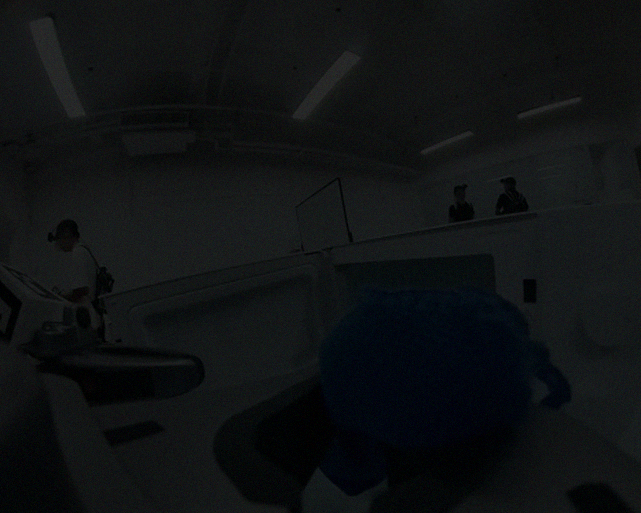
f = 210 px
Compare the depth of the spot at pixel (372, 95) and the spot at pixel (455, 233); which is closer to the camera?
The spot at pixel (455, 233)
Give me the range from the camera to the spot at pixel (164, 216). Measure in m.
2.91 m
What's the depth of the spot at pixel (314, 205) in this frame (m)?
2.68 m
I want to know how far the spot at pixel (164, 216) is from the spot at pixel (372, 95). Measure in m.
4.24 m
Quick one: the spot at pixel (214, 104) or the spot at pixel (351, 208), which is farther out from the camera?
The spot at pixel (351, 208)
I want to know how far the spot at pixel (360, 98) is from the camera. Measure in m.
3.52 m
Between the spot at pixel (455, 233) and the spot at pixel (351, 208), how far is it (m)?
4.63 m
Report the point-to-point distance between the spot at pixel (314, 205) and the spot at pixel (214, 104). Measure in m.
2.30 m
